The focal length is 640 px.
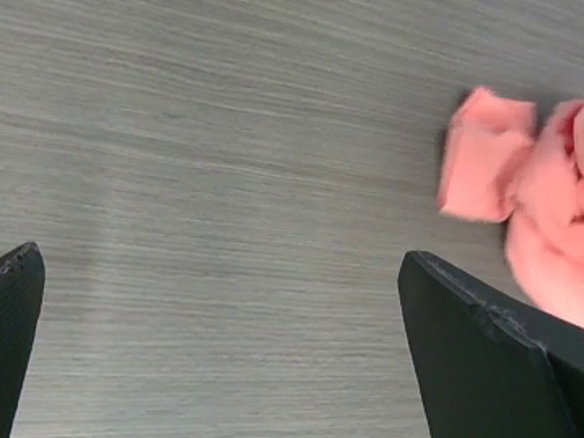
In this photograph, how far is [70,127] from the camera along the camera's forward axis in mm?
324

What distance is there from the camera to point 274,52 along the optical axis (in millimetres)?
388

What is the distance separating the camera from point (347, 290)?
0.405m

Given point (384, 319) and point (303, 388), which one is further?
point (384, 319)

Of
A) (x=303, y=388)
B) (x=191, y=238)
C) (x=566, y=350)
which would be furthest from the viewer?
(x=303, y=388)

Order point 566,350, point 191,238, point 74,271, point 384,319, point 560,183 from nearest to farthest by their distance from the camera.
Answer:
point 566,350, point 74,271, point 191,238, point 384,319, point 560,183

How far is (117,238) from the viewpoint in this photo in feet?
1.094

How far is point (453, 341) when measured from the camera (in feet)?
0.385

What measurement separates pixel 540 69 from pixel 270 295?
0.968 feet

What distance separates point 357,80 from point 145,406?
238 mm

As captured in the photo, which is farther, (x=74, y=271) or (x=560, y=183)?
(x=560, y=183)

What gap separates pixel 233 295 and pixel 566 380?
294 millimetres

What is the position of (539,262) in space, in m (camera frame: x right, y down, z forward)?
(0.180, 0.031, 0.484)

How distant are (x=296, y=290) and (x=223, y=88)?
12.7 centimetres

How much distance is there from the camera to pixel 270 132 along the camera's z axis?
0.384 m

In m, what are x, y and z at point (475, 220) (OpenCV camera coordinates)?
(0.129, 0.001, 0.464)

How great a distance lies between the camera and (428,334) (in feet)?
0.433

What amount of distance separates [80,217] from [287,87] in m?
0.149

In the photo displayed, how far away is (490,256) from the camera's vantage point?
468mm

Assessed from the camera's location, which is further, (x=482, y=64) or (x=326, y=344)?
(x=482, y=64)

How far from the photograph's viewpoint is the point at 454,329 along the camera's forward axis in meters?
0.117

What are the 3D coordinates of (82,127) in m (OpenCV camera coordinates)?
(-0.111, -0.048, 0.327)

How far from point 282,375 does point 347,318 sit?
0.056 metres
